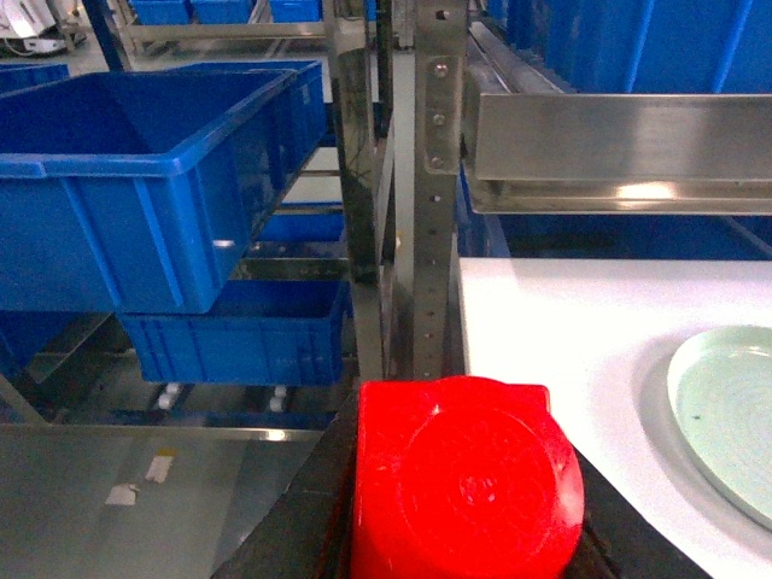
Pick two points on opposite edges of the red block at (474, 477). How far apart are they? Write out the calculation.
True size: about 3.2 cm
Edge pixels: (356, 477), (582, 477)
Apparent size = 582 - 356 = 226 px
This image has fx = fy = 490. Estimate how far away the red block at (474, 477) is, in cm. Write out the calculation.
Depth = focal length * true size / apparent size = 490 * 3.2 / 226 = 6.9 cm
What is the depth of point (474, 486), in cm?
6.4
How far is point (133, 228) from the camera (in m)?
0.434
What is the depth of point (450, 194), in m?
0.568
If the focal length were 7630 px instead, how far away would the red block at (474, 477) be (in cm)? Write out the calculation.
Depth = focal length * true size / apparent size = 7630 * 3.2 / 226 = 108.0 cm
